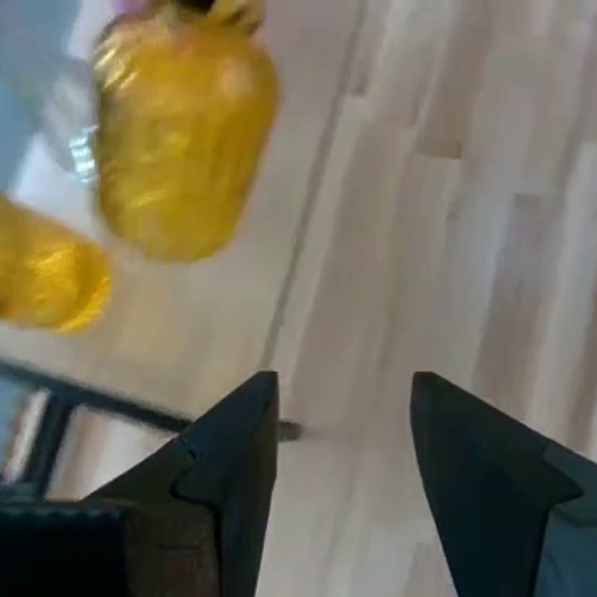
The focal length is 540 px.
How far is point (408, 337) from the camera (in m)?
0.423
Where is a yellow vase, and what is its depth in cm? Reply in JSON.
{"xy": [184, 68], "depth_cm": 16.1}
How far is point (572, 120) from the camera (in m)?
0.427
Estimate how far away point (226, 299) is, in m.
0.304
